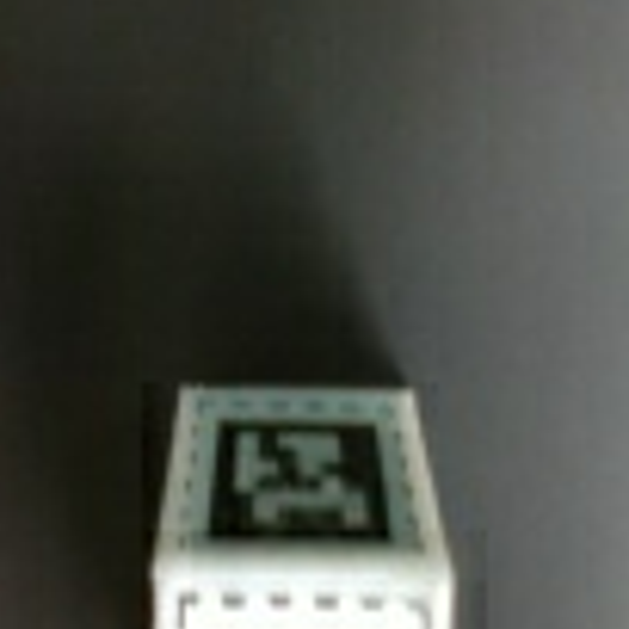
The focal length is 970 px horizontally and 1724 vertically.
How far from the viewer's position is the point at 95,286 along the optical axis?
12.4cm

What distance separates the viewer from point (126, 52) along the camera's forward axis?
0.12 metres

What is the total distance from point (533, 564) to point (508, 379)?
1.5cm

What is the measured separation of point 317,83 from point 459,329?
0.03 m

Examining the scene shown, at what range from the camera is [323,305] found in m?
0.13

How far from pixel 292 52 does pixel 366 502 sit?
1.31 inches

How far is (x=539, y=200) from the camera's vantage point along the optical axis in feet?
0.41

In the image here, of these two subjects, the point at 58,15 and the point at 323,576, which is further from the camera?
the point at 58,15

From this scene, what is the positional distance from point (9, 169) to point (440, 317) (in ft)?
0.18

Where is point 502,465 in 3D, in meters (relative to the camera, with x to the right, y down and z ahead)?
(0.025, 0.011, 0.130)

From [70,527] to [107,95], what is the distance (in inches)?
1.31

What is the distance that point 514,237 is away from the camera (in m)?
0.12

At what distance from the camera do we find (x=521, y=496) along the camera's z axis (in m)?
0.13

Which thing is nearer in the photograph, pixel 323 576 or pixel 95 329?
pixel 323 576

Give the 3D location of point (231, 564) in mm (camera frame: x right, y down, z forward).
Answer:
(-9, 14, 99)

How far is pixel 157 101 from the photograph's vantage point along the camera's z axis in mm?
121

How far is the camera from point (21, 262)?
0.12 m

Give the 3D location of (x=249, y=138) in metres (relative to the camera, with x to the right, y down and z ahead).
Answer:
(-0.008, -0.012, 0.122)

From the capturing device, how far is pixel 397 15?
12.0 cm
